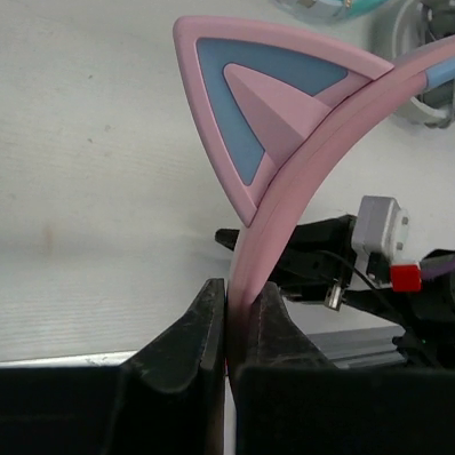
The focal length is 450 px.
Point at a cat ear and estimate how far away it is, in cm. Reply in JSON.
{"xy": [263, 82], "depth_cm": 10.4}
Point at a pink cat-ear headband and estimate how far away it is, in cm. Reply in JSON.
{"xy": [284, 97], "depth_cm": 10.5}
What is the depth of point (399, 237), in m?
0.316
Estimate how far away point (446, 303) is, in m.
0.346
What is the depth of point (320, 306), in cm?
56.0
